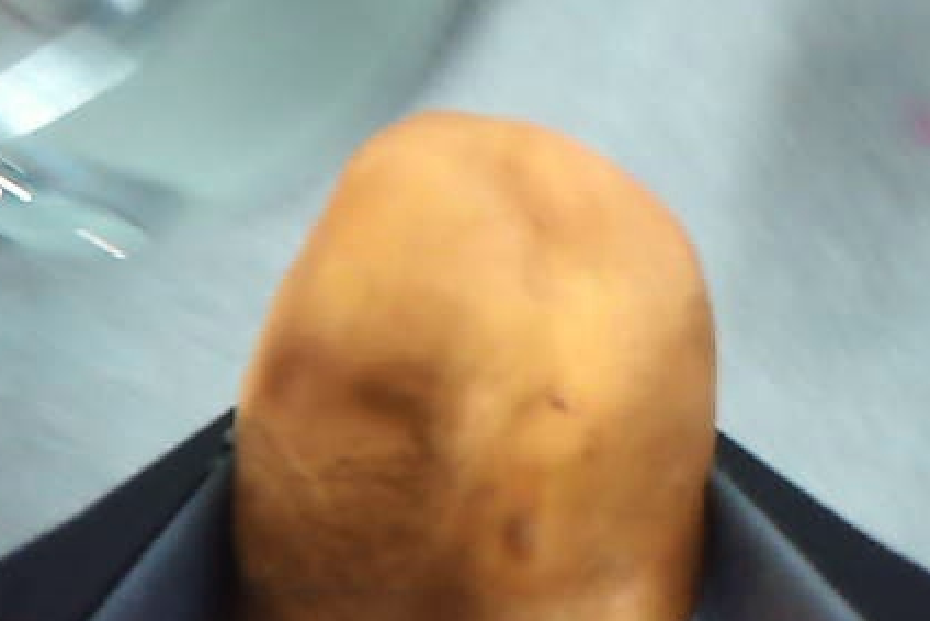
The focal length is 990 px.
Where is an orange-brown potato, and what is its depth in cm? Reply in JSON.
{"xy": [474, 442], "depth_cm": 9.2}
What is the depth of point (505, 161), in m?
0.107
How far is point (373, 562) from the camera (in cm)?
9.3
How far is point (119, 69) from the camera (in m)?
0.208
